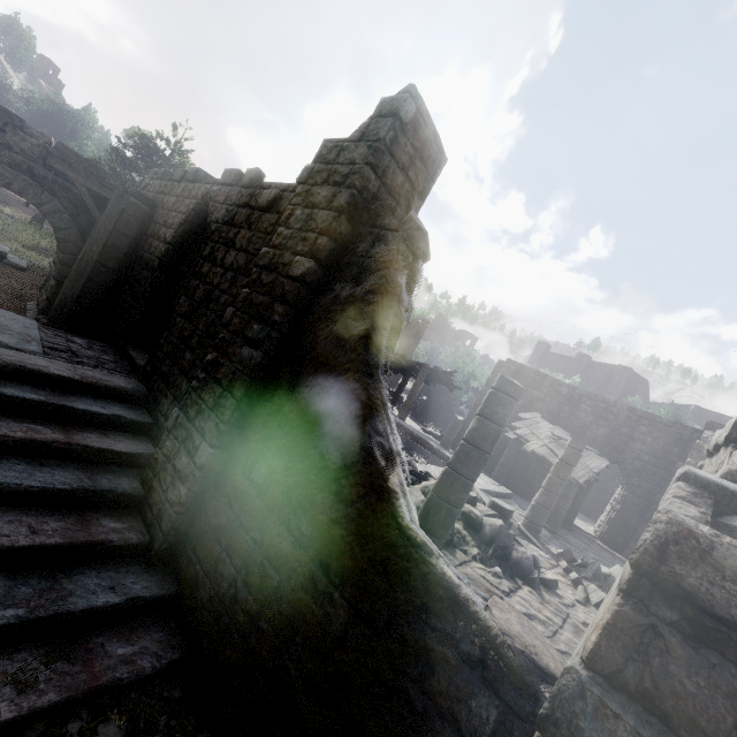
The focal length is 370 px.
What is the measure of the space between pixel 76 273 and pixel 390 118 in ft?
27.9

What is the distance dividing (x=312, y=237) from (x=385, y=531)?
3823 millimetres

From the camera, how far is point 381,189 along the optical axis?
5.10 metres

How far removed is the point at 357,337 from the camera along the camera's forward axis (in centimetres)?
437

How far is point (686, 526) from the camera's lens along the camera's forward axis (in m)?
1.96

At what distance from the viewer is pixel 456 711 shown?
267cm

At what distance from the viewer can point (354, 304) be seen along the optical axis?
15.0ft

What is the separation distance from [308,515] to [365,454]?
978mm

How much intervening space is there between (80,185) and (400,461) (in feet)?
31.9

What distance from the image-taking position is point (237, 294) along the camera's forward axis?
21.0 feet

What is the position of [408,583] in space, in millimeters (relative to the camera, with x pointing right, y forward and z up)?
(341, 3164, -1844)

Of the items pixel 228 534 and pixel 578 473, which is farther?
pixel 578 473

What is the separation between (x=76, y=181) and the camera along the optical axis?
8.41 metres

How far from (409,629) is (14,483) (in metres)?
4.83

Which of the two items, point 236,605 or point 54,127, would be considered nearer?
point 236,605

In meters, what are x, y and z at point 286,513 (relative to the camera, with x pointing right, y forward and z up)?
(-0.93, 4.17, -1.64)

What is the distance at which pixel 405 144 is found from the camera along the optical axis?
5.16 metres

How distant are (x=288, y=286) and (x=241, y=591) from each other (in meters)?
3.82

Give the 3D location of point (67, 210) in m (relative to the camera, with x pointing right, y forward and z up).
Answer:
(-7.57, 9.26, 3.98)

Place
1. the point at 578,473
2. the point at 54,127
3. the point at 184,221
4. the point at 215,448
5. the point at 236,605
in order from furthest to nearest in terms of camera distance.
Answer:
1. the point at 54,127
2. the point at 578,473
3. the point at 184,221
4. the point at 215,448
5. the point at 236,605

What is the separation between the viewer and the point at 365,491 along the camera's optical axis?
3.65 metres

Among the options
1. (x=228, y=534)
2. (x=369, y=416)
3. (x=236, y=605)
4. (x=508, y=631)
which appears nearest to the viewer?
(x=508, y=631)

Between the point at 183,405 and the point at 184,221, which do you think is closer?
the point at 183,405
